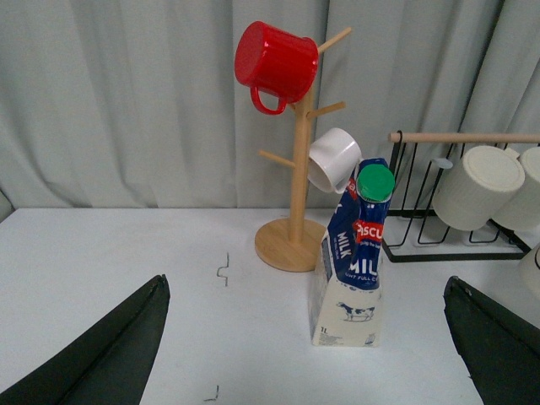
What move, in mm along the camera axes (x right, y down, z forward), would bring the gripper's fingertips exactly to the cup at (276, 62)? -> (-2, -168, 237)
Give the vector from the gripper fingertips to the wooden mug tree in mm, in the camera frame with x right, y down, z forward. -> (19, 32, 415)
